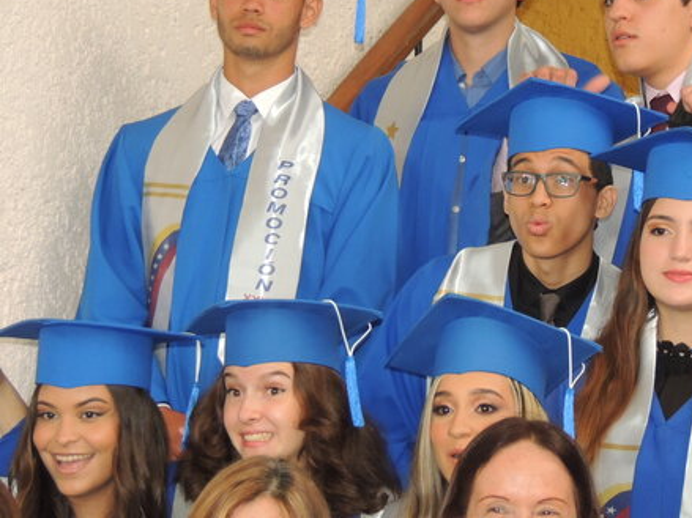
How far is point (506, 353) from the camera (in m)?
4.82
